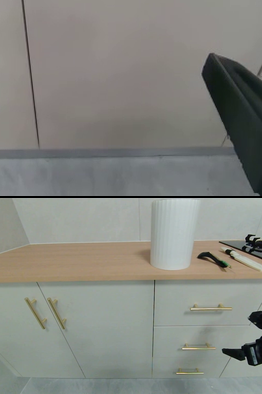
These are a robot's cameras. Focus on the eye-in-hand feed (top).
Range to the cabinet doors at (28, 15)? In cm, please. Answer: approx. 45.9 cm
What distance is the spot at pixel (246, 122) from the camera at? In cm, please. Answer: approx. 10.9 cm
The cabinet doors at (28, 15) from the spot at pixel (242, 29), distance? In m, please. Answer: approx. 0.326 m
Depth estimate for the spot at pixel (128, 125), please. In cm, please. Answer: approx. 68.6 cm
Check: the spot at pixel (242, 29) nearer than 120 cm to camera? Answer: yes
